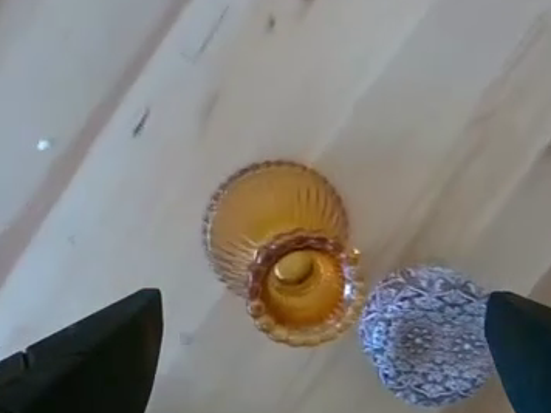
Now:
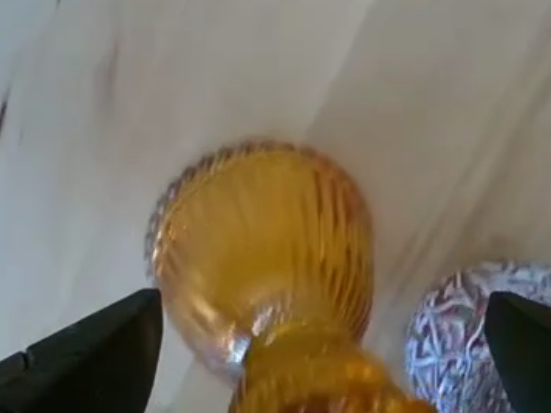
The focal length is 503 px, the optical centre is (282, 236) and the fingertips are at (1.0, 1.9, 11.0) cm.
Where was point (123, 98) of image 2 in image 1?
[213, 123]
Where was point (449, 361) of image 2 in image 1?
[384, 309]
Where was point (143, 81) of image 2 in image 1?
[226, 115]
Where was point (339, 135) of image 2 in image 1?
[337, 165]
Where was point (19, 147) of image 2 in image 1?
[147, 139]
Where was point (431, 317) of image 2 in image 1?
[377, 290]
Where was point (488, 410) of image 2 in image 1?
[406, 349]
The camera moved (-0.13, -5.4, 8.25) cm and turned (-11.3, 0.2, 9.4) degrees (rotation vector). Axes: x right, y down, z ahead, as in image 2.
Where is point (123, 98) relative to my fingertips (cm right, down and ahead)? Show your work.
Match in image 1: (213, 123)
Lens distortion: small
Without the rotation = (213, 123) rotated by (11.3, -0.2, -9.4) degrees = (179, 27)
Shift in y = 27 - 98 = -71 px
Pixels from centre = 27 - 236 = -209 px
Depth = (focal length * move down - pixels from centre * move ahead) / shift = (503 * (-5.4) - (-209) * 8.25) / (-71) = (-2716.2 - (-1724.25)) / (-71) = -991.95 / (-71) = 14.0 cm
Right of the camera = (x - centre x) * depth / focal length = (123 - 282) * 14.0 / 503 = -4.4 cm
Down from the camera = (y - centre y) * depth / focal length = (98 - 236) * 14.0 / 503 = -3.8 cm
Offset = (right, down, depth) - fingertips = (-4.4, -3.8, 14.0) - (1.0, 1.9, 11.0) = (-5.4, -5.7, 3.0) cm
Would closing now pinch that exact spot? no
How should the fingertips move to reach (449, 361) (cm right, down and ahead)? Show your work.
Match in image 1: (384, 309)
Lens distortion: small
Without the rotation = (384, 309) rotated by (11.3, -0.2, -9.4) degrees = (384, 192)
Shift in y = 192 - 361 = -169 px
Pixels from centre = 192 - 236 = -44 px
Depth = (focal length * move down - pixels from centre * move ahead) / shift = (503 * (-5.4) - (-44) * 8.25) / (-169) = (-2716.2 - (-363)) / (-169) = -2353.2 / (-169) = 13.9 cm
Right of the camera = (x - centre x) * depth / focal length = (449 - 282) * 13.9 / 503 = 4.6 cm
Down from the camera = (y - centre y) * depth / focal length = (361 - 236) * 13.9 / 503 = 3.5 cm
Offset = (right, down, depth) - fingertips = (4.6, 3.5, 13.9) - (1.0, 1.9, 11.0) = (3.6, 1.6, 2.9) cm
Would closing now pinch that exact spot? no
